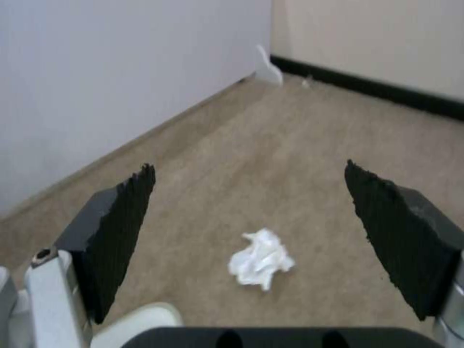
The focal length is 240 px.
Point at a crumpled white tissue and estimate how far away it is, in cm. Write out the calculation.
Location: (261, 258)
Opposite edges: (236, 280), (280, 239)
Size in pixels = √((280 - 236)² + (280 - 239)²) = 60 px
Physical size ≈ 10.2 cm
Distance from the camera = focal length · physical size / size in pixels = 240 · 10.2 / 60 = 40.8 cm
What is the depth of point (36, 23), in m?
0.47
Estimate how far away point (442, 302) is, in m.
0.08
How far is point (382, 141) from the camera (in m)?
0.68
